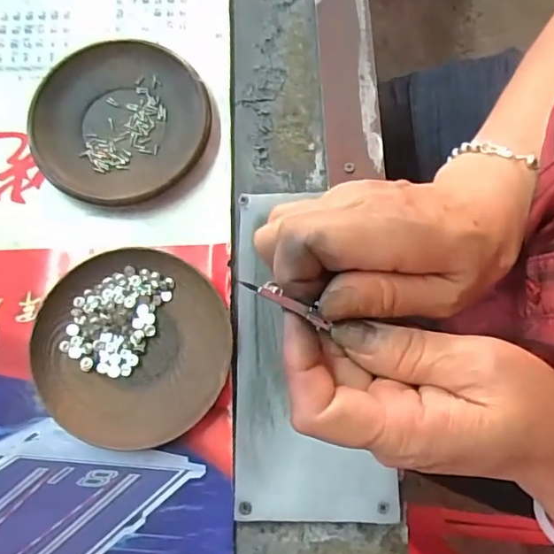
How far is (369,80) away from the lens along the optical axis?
14.24 inches

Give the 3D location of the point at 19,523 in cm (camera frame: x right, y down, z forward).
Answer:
(-14.8, 14.2, 30.6)

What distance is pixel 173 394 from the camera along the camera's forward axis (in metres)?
0.31

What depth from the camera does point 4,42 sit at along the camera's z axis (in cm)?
38.0

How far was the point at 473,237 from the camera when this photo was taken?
21.1 cm

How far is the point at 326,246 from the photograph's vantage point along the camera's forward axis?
7.65 inches

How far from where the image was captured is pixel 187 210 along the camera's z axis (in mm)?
348

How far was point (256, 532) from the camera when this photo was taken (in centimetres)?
30.2

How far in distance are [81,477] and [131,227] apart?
0.15 metres

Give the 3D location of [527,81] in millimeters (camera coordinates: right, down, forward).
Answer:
(142, -110, 297)

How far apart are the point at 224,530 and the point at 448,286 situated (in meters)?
0.20

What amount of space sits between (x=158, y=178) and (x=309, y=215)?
163 mm

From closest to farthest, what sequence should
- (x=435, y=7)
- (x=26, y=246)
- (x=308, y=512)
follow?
(x=308, y=512) < (x=26, y=246) < (x=435, y=7)

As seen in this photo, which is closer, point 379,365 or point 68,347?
point 379,365

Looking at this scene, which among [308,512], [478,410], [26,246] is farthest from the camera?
[26,246]

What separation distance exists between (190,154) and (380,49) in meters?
1.01

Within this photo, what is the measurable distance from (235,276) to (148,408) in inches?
3.72

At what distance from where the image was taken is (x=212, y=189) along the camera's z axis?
0.35 metres

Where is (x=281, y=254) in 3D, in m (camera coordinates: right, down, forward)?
(0.002, -0.009, 0.201)

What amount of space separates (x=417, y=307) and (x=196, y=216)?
0.18m

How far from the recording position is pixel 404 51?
47.48 inches

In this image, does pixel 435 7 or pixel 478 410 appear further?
pixel 435 7

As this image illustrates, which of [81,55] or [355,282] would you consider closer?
[355,282]
